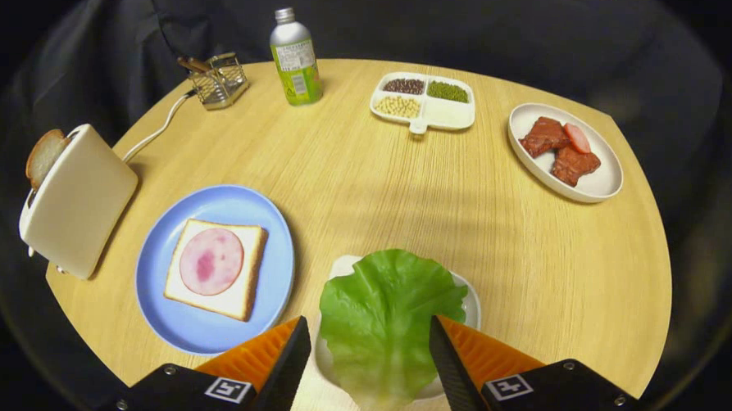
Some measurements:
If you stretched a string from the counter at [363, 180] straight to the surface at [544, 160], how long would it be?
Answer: 25.2 cm
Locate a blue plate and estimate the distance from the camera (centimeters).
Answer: [166, 294], 21.0 cm
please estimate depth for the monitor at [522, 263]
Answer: monitor not found
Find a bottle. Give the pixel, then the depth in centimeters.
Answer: [296, 58], 32.7 cm
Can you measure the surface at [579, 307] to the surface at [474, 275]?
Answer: 13.7 cm
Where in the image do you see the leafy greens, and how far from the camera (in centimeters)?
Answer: [386, 319], 14.1 cm
